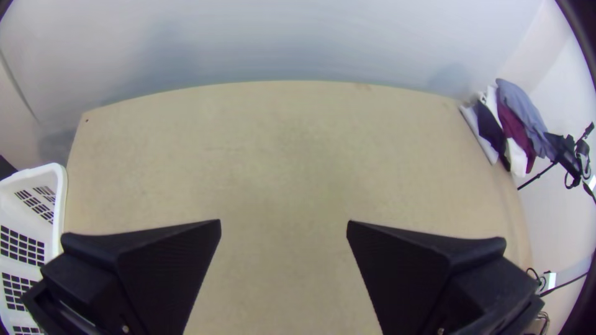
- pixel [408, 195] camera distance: 30.8 cm.
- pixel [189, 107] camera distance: 31.8 cm.
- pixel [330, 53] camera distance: 46.7 cm.
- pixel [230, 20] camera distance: 34.4 cm.
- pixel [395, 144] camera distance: 35.3 cm.
